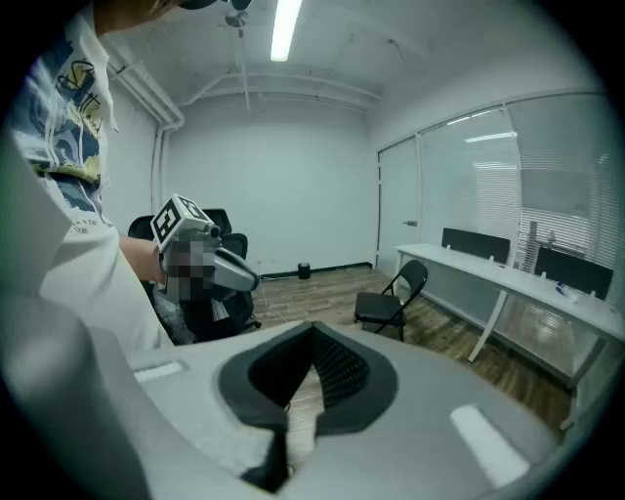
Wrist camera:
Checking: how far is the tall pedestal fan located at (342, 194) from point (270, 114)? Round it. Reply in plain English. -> I can't tell, because I don't see any tall pedestal fan.
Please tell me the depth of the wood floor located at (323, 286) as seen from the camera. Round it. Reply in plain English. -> That's 8 ft.
